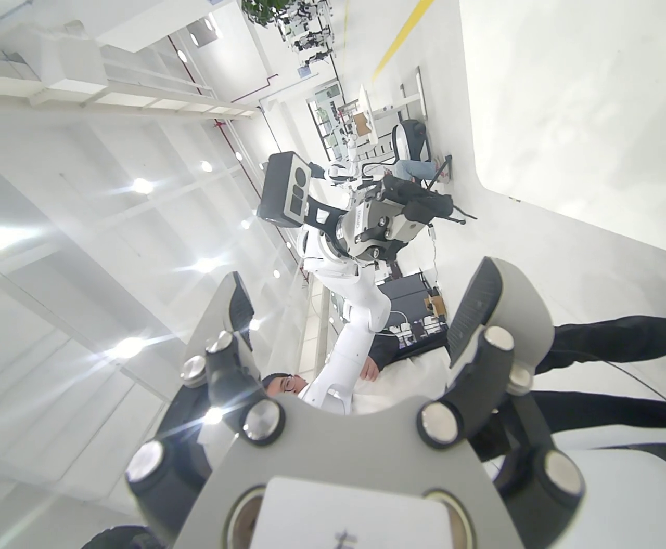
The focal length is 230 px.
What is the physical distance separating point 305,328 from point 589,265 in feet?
20.985

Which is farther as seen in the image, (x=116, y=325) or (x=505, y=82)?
(x=116, y=325)

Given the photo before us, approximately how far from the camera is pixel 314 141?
21.470 feet

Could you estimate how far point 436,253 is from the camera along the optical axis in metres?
3.849

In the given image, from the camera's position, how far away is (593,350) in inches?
30.88

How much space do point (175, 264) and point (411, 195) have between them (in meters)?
5.465

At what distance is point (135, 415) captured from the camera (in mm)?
3412

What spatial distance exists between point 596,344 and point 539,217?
0.838 metres

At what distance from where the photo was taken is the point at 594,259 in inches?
43.95

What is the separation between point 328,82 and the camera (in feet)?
20.670

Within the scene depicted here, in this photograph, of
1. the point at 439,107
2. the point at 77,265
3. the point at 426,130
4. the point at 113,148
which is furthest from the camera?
the point at 113,148

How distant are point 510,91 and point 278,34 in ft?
24.181

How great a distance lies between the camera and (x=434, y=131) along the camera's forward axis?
7.841 ft

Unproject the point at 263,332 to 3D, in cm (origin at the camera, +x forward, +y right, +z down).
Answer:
(551.1, -213.9, 181.5)

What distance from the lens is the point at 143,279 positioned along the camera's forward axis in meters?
3.937

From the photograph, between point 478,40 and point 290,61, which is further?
point 290,61

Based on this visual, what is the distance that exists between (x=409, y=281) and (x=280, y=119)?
581.4 cm

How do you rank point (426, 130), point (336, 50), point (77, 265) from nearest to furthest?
point (426, 130), point (77, 265), point (336, 50)

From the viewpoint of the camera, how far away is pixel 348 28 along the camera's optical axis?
446.3 cm

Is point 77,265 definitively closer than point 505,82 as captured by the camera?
No

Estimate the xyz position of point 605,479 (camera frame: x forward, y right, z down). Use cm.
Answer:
(29.5, 32.6, 28.8)

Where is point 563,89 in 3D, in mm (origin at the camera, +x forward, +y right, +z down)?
(293, 265, -211)

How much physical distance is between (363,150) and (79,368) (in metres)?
5.044
